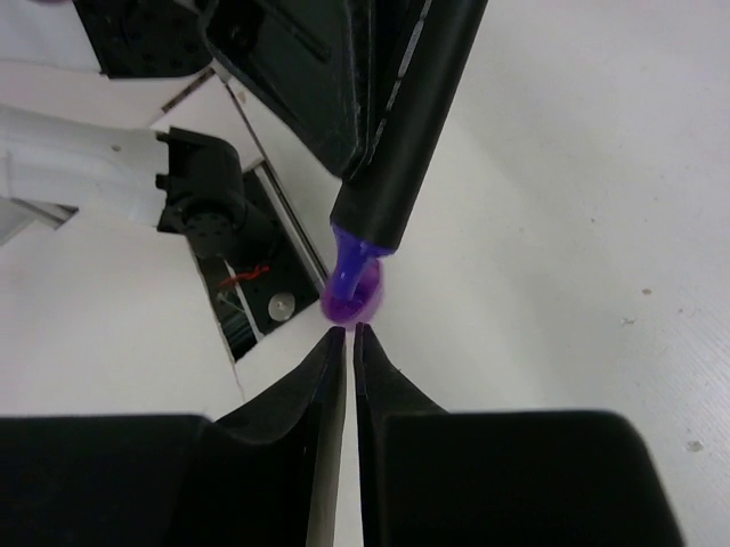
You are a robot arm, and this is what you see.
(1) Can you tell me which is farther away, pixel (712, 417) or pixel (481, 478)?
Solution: pixel (712, 417)
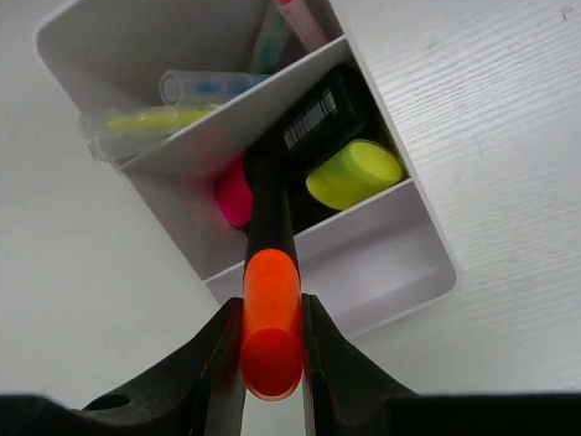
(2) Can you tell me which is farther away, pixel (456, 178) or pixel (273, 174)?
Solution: pixel (456, 178)
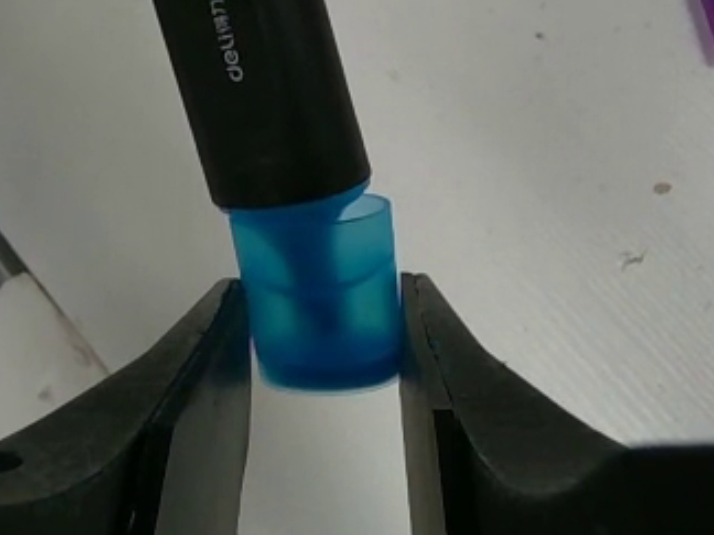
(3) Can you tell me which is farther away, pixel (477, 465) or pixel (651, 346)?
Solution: pixel (651, 346)
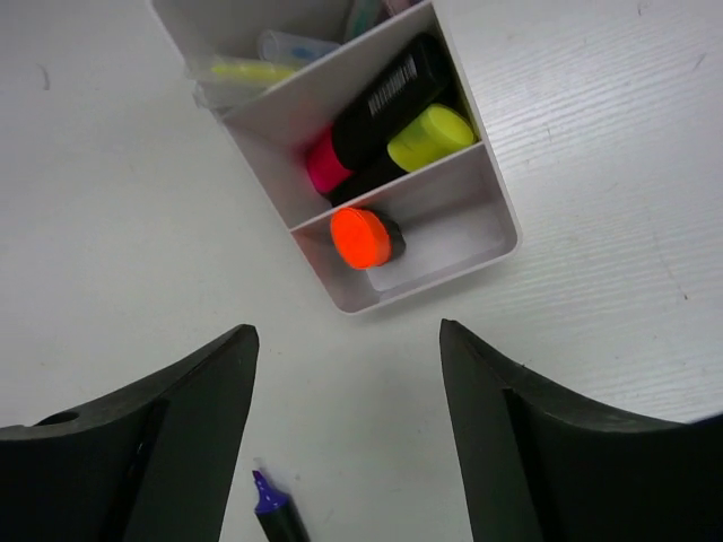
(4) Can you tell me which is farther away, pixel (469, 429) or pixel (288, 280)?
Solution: pixel (288, 280)
